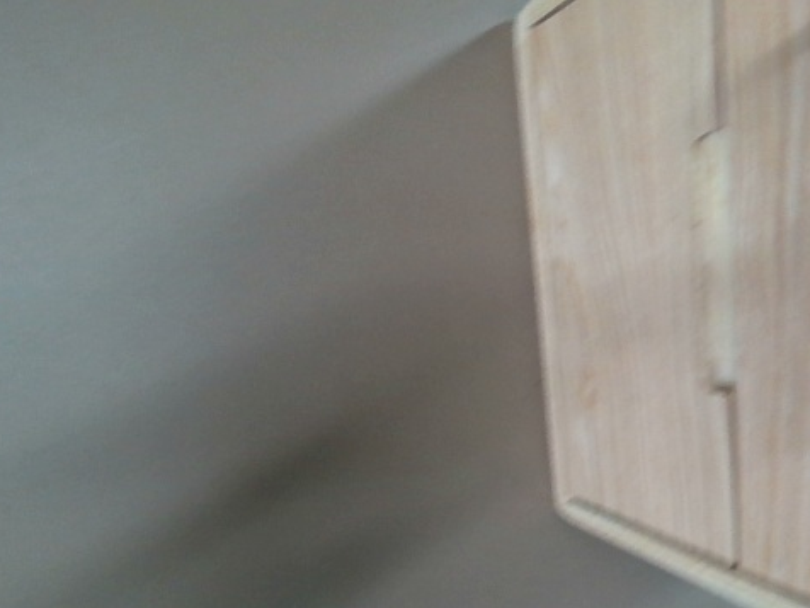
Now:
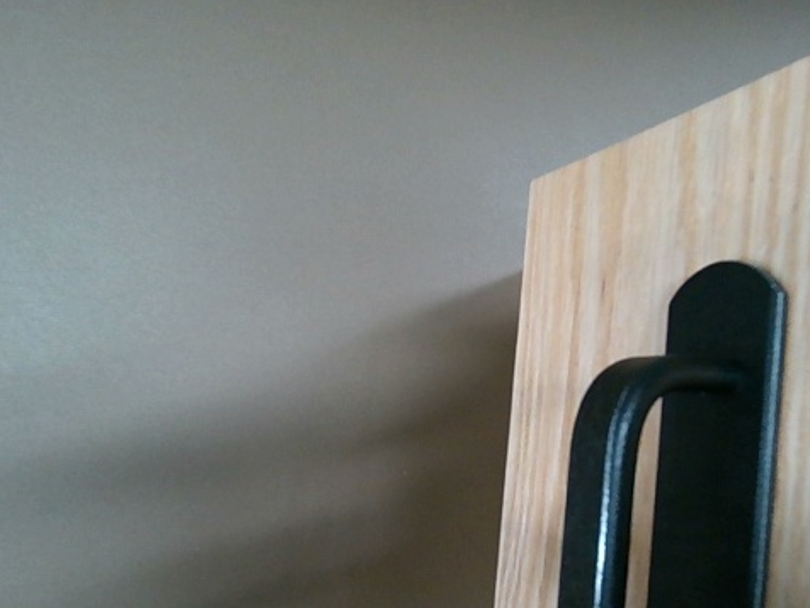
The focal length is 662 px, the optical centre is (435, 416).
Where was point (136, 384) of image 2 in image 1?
[174, 185]
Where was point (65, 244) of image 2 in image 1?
[77, 61]
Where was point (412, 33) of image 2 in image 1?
out of view
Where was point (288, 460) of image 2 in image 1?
[323, 238]
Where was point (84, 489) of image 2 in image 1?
[155, 286]
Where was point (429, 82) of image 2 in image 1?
out of view
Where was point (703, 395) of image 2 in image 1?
moved
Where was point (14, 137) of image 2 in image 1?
out of view
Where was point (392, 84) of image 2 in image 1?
out of view
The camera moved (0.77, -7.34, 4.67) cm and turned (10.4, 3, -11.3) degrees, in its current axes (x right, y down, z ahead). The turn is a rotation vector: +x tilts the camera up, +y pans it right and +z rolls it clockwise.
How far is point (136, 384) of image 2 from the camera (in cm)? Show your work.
Same point in image 1: (174, 185)
Lens distortion: small
With the camera's turn undone = (174, 185) rotated by (-10.4, -3, 11.3) degrees = (186, 262)
Parallax in y = 262 − 384 = -122 px
Pixels from centre = 262 − 416 = -154 px
Depth = (focal length × move down − pixels from centre × move ahead) / parallax = (662 × (-7.34) − (-154) × 4.67) / (-122) = (-4859.08 − (-719.18)) / (-122) = -4139.9 / (-122) = 33.9 cm
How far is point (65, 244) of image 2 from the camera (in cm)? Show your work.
Same point in image 1: (77, 61)
Lens distortion: small
With the camera's turn undone = (77, 61) rotated by (-10.4, -3, 11.3) degrees = (125, 135)
Parallax in y = 135 − 244 = -109 px
Pixels from centre = 135 − 416 = -281 px
Depth = (focal length × move down − pixels from centre × move ahead) / parallax = (662 × (-7.34) − (-281) × 4.67) / (-109) = (-4859.08 − (-1312.27)) / (-109) = -3546.81 / (-109) = 32.5 cm
